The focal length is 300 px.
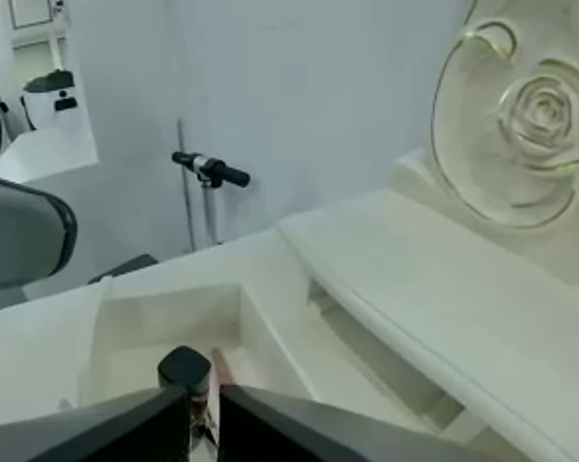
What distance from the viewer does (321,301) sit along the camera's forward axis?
261mm

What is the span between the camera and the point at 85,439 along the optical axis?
0.050 meters

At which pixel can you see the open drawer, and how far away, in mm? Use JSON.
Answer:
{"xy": [143, 320], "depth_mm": 184}

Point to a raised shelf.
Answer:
(532, 336)

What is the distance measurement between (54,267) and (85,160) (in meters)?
0.825

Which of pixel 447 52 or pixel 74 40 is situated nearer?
pixel 447 52

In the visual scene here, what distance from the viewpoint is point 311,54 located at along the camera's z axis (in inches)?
13.82

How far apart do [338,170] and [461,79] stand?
0.191 metres

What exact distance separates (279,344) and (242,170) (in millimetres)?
444

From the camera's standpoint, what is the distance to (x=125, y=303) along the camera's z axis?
17.4 cm

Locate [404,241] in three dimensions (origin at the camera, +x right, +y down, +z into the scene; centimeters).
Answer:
(8.0, 0.7, 21.2)

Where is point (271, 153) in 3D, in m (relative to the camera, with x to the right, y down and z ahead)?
(-0.026, -0.125, 0.475)

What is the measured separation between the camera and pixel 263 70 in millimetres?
430

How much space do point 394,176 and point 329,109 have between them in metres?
0.137

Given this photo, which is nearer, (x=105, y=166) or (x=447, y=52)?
(x=447, y=52)

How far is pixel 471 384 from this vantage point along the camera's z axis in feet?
0.389

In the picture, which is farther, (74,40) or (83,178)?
(83,178)

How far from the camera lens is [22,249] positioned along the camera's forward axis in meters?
0.053

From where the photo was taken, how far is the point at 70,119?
167.4cm
